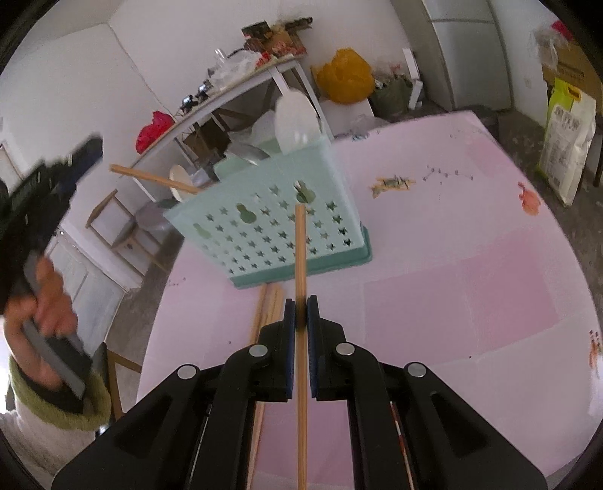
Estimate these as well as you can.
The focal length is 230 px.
- Of the two, the surface at x=373, y=399 and the surface at x=220, y=248, which is closest to the camera?
- the surface at x=373, y=399
- Distance, the surface at x=437, y=219 to the surface at x=220, y=248?
- roughly 25.1 centimeters
- How far back from the lens is the surface at x=437, y=219?
- roughly 23.2 centimeters
- If I'm looking through this camera, how far away is the surface at x=472, y=117?
- roughly 33.4 centimeters
- Distance of the surface at x=147, y=112 from camera < 100 centimeters? True or false?
- false
- How far does the camera sit from the surface at x=427, y=80?
- roughly 128.5 centimeters
